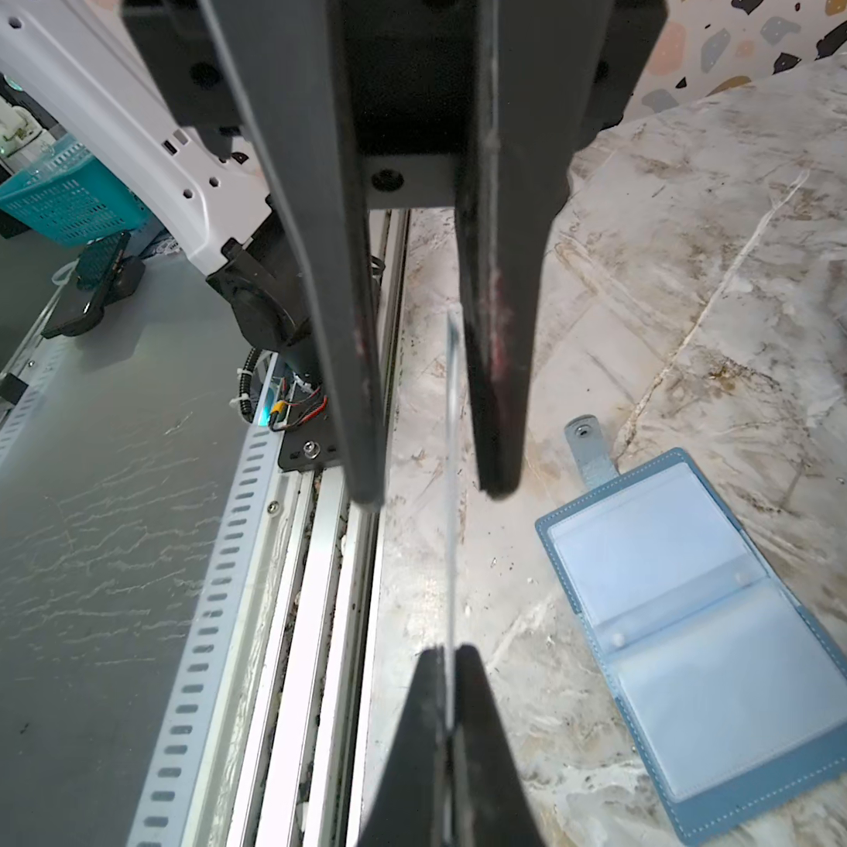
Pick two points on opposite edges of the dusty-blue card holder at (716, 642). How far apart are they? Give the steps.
Real span ≈ 10.1 cm
Edge pixels: (594, 654), (771, 567)
Span in the image = √((771 - 594)² + (654 - 567)²) = 197 px
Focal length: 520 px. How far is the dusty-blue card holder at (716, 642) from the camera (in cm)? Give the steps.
Depth = focal length · real span / span in the image = 520 · 10.1 / 197 = 26.7 cm
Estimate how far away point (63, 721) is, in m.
0.36
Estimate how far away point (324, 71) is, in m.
0.07
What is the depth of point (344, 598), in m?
0.35
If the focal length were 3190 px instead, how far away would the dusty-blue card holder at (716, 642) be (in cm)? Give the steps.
Depth = focal length · real span / span in the image = 3190 · 10.1 / 197 = 163.5 cm
